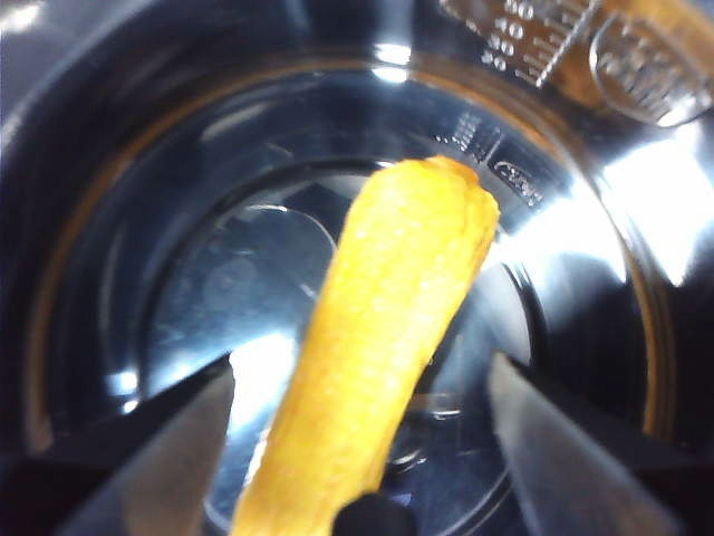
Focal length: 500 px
To get my fingers lined up with the corn located at (374, 356), which way and how far do I move sideways? Roughly is fine.
=> Right 2 mm.
In the picture from the camera on the wrist, what's the up/down difference between the corn located at (374, 356) and the gripper's direction line? Roughly is fine.
=> Up 8 mm.
